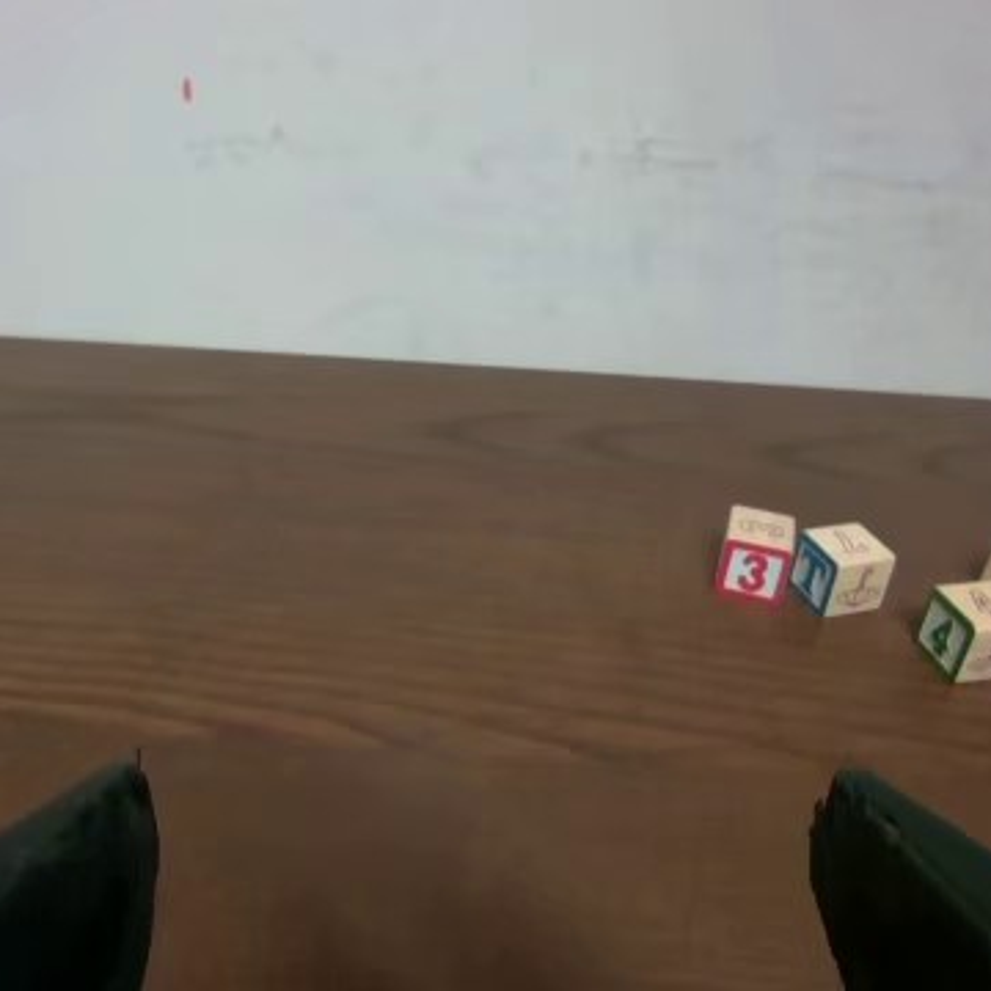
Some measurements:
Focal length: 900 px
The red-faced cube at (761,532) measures 3.0 cm across.
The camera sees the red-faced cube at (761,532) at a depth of 40.2 cm.
